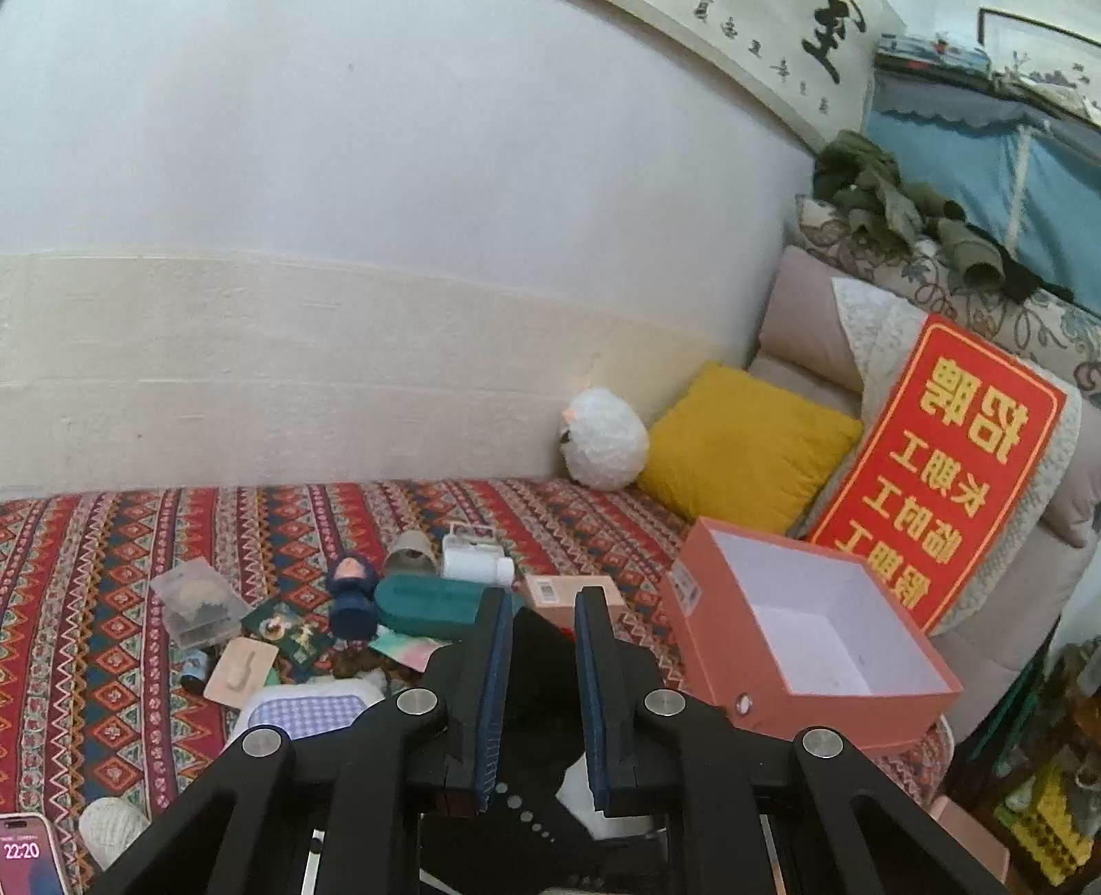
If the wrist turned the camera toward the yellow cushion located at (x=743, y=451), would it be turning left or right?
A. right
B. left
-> A
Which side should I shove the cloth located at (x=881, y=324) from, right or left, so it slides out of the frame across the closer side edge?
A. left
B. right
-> A
